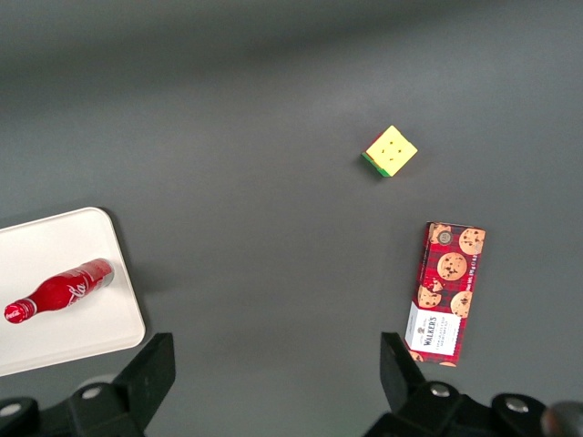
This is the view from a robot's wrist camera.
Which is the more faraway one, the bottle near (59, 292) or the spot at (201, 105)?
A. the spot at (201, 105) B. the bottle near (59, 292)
A

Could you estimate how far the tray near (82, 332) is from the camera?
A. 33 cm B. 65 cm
B

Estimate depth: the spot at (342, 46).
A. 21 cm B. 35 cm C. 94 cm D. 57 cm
D

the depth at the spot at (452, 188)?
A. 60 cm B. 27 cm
A

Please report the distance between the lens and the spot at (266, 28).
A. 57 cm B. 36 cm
A

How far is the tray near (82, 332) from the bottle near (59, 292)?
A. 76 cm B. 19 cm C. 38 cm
B

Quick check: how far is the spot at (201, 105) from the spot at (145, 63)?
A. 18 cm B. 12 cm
B

